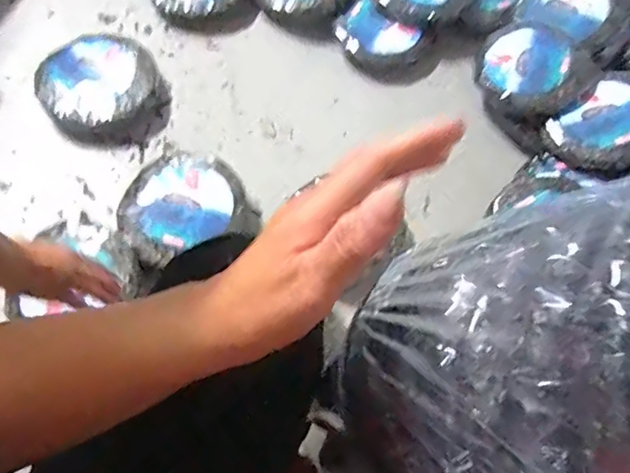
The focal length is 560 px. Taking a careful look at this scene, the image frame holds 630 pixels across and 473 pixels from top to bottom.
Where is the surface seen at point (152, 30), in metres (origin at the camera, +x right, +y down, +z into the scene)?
(-0.333, -0.421, 1.144)

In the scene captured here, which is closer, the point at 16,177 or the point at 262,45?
the point at 16,177

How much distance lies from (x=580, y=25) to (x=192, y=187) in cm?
81.2

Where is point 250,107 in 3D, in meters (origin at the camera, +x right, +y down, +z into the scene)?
(-0.126, -0.252, 1.092)

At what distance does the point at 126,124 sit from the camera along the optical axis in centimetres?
104.1

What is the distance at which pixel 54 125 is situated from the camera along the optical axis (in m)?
1.038

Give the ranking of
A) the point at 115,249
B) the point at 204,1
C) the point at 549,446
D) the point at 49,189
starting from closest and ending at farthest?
the point at 549,446 → the point at 115,249 → the point at 49,189 → the point at 204,1

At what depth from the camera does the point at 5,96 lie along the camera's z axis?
1.094 metres

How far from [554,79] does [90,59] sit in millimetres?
859

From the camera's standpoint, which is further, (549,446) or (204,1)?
(204,1)

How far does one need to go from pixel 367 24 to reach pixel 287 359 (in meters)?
0.833

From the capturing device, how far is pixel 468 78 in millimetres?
1170

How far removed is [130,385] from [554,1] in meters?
1.146

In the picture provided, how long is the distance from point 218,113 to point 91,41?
276 millimetres

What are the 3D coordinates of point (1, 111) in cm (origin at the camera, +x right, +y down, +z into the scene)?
(-58.6, -23.3, 104.6)

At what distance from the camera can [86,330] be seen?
0.319m

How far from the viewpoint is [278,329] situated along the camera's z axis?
0.287 meters

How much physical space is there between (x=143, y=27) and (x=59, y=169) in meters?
0.352

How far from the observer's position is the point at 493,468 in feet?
0.828

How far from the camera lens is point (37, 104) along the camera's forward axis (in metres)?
1.056

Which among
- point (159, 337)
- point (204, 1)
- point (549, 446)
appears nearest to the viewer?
point (549, 446)

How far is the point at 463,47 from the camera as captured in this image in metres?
1.165
